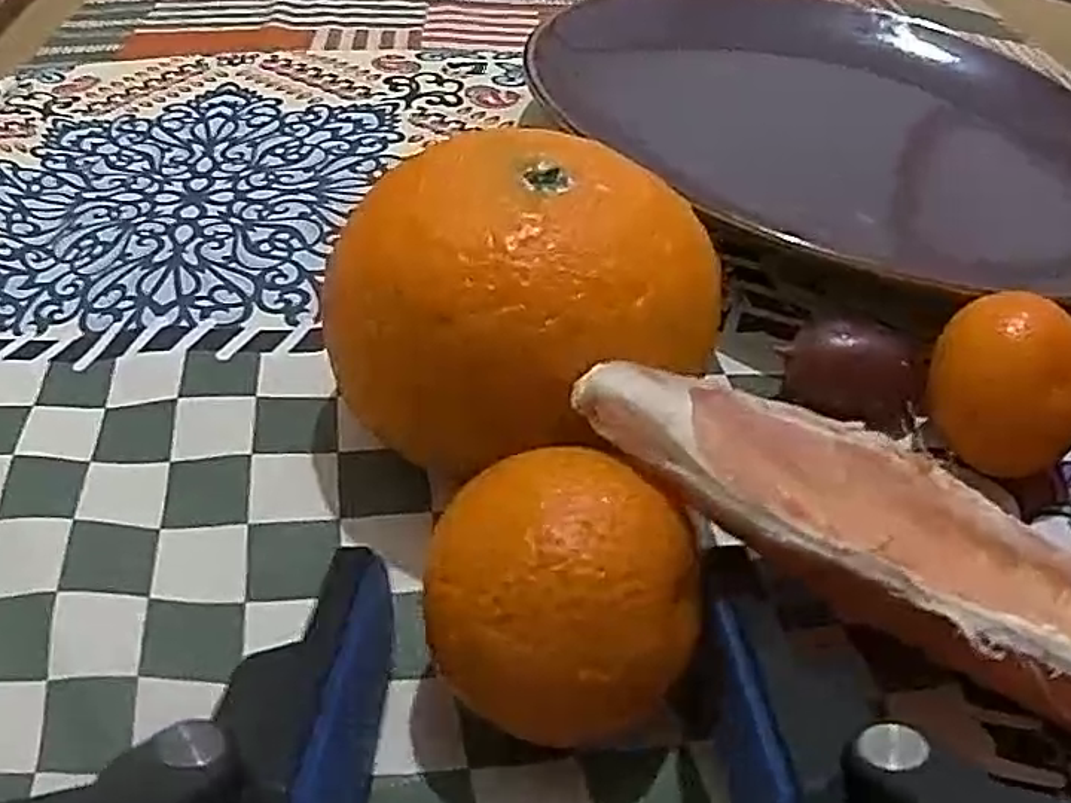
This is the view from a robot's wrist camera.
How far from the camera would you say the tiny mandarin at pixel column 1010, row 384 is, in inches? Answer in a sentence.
The tiny mandarin at pixel column 1010, row 384 has a depth from the camera of 5.7 inches.

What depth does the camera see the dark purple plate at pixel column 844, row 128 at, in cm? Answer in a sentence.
In this image, the depth of the dark purple plate at pixel column 844, row 128 is roughly 26.0 centimetres.

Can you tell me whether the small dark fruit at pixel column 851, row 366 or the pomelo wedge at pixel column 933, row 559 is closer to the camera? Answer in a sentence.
Looking at the small dark fruit at pixel column 851, row 366 and the pomelo wedge at pixel column 933, row 559, what sits nearer the lens is the pomelo wedge.

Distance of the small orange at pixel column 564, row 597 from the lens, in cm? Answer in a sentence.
From the lens, the small orange at pixel column 564, row 597 is about 9.8 centimetres away.

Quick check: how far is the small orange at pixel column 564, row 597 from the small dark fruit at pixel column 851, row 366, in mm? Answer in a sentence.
The direct distance between the small orange at pixel column 564, row 597 and the small dark fruit at pixel column 851, row 366 works out to 90 millimetres.

